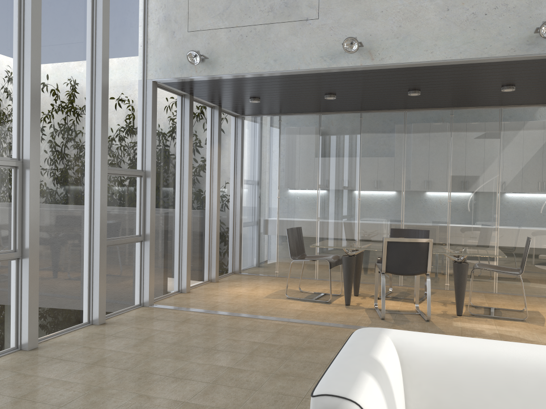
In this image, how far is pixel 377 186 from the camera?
25.6 feet

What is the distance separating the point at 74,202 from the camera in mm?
4892

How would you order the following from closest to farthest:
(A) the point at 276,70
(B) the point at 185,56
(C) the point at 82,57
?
(C) the point at 82,57, (A) the point at 276,70, (B) the point at 185,56

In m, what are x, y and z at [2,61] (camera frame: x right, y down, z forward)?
(-2.19, -1.16, 4.07)

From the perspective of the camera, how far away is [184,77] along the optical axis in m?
5.77

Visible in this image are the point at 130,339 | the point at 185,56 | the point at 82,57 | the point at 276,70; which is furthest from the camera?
the point at 185,56

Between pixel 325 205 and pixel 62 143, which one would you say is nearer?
pixel 62 143

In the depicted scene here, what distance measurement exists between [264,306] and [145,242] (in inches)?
64.1

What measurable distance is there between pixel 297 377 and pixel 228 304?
8.43 feet

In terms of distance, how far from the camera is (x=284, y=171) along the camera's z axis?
8261mm

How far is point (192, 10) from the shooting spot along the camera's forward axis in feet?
18.8

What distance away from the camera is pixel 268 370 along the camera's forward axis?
3905mm

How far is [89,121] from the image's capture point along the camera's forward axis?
5.07 meters

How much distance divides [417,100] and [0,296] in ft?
18.1

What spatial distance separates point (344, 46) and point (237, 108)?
3.08 metres

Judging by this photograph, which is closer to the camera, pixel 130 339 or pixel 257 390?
pixel 257 390

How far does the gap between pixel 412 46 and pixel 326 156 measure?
10.7 ft

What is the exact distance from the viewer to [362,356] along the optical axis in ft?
6.77

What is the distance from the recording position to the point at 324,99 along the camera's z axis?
22.7 feet

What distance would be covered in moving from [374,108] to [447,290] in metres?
2.92

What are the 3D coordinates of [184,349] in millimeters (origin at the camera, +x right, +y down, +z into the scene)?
(-770, 1267, 4381)

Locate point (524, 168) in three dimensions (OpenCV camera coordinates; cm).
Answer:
(355, -50, 713)

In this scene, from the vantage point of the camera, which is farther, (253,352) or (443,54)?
(443,54)
